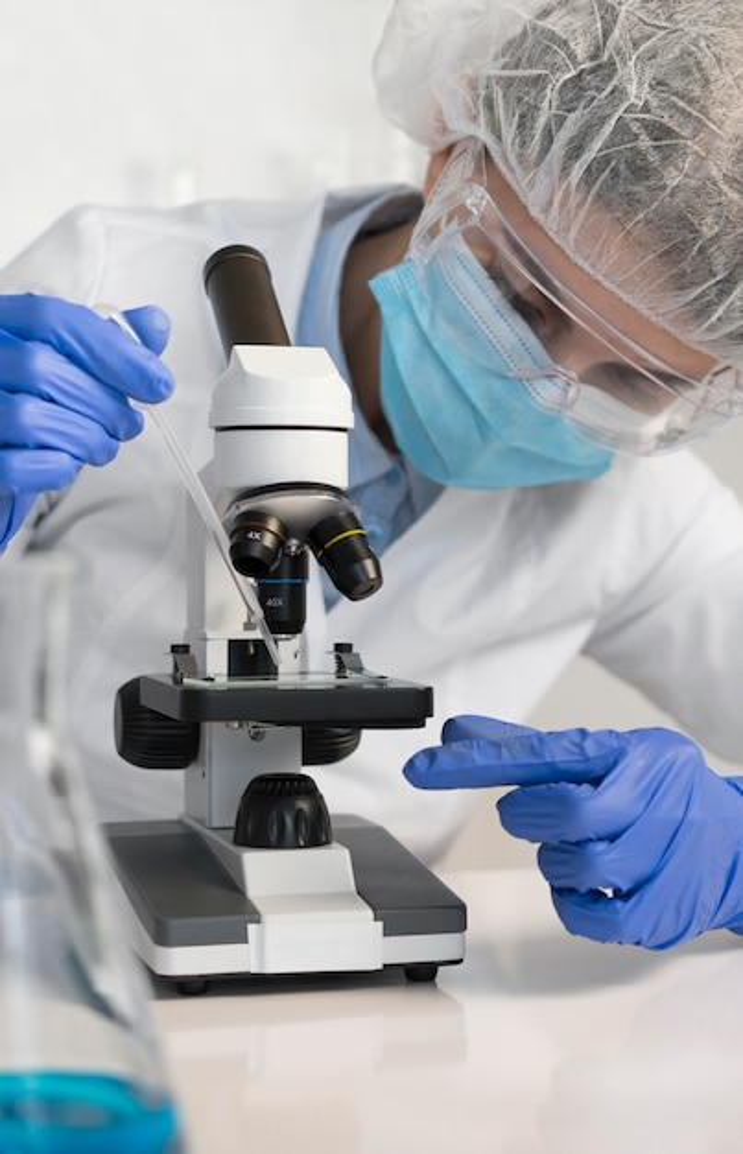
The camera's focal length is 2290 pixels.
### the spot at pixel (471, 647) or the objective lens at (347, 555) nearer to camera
the objective lens at (347, 555)

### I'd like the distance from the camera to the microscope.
approx. 3.4 feet

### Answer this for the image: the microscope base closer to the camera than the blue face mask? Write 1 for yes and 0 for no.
1

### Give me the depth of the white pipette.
approx. 3.6 feet

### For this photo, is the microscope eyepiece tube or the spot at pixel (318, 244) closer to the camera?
the microscope eyepiece tube

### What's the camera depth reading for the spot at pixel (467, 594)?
approx. 4.8 feet

